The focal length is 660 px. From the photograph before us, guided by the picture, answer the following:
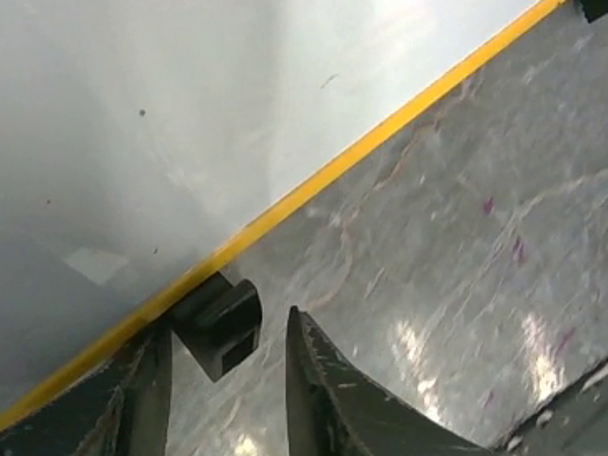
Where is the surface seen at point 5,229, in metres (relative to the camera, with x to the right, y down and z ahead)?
(-0.059, 0.000, 0.124)

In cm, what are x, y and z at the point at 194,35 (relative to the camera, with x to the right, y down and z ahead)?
(-2.3, -3.9, 13.4)

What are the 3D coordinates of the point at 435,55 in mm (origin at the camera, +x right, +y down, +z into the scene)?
(32, -42, 167)

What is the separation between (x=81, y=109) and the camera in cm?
12.7

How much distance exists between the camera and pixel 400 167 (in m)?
0.178

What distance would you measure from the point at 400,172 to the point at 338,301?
0.038 metres

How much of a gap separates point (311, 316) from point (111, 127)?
0.073m

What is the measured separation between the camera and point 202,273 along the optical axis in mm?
149

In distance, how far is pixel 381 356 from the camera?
0.188 metres

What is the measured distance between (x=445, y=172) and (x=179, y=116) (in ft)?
0.272

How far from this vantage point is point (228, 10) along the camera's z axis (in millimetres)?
135

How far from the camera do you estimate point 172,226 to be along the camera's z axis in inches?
5.61

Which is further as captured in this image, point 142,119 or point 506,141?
point 506,141

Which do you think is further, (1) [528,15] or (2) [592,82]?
(2) [592,82]

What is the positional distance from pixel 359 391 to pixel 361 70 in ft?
0.263

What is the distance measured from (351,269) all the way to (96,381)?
0.087m

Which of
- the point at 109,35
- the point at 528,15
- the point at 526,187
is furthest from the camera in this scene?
the point at 526,187

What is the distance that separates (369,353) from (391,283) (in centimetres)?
2.1

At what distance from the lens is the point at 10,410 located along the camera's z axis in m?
0.133

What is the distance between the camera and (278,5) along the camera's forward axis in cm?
14.0

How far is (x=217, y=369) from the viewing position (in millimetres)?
137

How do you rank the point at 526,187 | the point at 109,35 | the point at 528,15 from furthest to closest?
1. the point at 526,187
2. the point at 528,15
3. the point at 109,35
